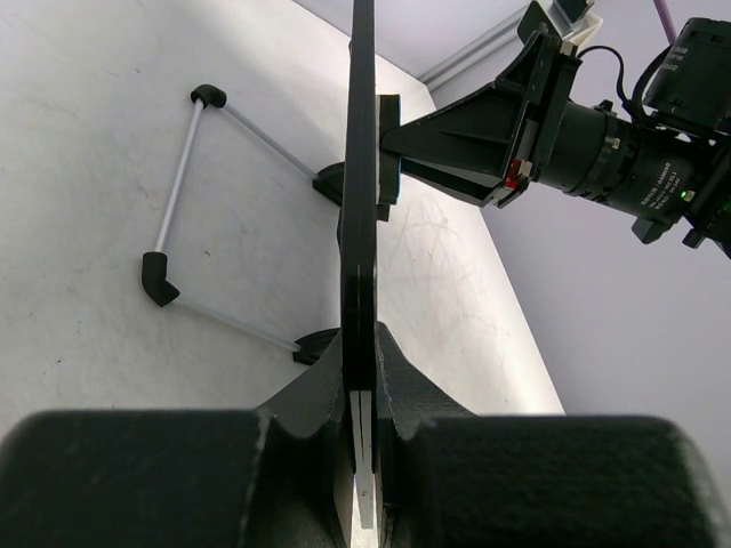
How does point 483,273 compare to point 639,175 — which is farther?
point 483,273

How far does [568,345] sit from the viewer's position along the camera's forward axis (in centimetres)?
76.7

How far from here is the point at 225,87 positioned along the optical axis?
0.314 m

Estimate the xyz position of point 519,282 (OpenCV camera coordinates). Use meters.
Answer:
(0.268, 0.003, 0.794)

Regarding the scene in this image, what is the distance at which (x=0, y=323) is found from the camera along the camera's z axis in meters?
0.157

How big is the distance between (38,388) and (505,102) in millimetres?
288

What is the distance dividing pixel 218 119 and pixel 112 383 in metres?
0.188

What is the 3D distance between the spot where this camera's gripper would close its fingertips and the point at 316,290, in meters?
0.165

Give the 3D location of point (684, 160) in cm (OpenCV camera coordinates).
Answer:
(20.2, -7.7, 28.3)

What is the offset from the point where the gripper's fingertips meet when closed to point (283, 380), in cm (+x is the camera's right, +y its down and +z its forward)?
(-4.6, 4.0, 10.7)

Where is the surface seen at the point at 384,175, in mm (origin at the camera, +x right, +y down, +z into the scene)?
(11, -69, 292)

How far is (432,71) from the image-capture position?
0.803 metres

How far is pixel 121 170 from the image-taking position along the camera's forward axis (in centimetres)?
22.0

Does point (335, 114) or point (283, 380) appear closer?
point (283, 380)

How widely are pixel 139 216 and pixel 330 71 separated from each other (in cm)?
32.3

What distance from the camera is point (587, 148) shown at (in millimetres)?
283

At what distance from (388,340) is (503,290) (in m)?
0.605

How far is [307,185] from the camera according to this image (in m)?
0.351

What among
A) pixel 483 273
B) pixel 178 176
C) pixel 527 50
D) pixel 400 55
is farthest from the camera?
pixel 400 55

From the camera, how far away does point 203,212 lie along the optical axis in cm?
25.4

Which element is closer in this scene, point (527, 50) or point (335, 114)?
point (527, 50)

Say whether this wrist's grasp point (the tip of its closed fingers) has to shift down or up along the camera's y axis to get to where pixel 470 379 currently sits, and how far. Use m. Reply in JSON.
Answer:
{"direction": "down", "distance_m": 0.085}

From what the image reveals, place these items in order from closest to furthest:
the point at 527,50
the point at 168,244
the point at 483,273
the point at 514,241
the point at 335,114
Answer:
the point at 168,244 < the point at 527,50 < the point at 335,114 < the point at 483,273 < the point at 514,241

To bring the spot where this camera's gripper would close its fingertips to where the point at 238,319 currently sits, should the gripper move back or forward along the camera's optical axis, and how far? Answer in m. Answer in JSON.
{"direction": "forward", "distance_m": 0.096}

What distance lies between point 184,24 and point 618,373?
76.6 centimetres

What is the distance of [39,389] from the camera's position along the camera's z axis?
0.159 meters

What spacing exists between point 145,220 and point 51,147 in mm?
48
